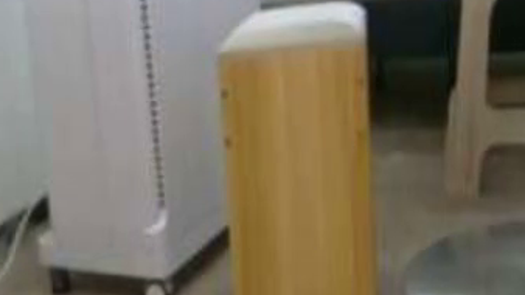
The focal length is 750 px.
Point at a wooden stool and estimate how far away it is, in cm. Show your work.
Location: (295, 183)
Edge pixels: (226, 187), (372, 179)
Size in the image = √((372 - 226)² + (187 - 179)²) = 146 px
Real size ≈ 22.7 cm
Distance from the camera = focal length × real size / size in the image = 750 × 22.7 / 146 = 116.6 cm
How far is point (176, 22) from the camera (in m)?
1.430
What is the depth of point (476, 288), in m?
1.321
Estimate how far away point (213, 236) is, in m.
1.600
